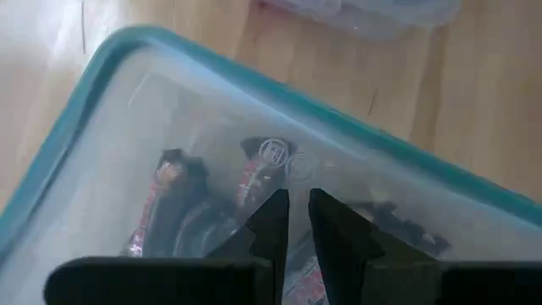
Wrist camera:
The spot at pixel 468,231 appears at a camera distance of 144 millimeters.
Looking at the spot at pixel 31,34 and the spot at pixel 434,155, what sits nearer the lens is the spot at pixel 434,155.
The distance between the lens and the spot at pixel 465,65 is 166 millimeters.
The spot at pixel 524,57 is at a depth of 160 millimeters.
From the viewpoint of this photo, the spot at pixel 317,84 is 183 millimeters away.
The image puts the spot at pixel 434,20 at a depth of 172 millimeters.
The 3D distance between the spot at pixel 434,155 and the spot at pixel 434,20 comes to 87 millimeters.
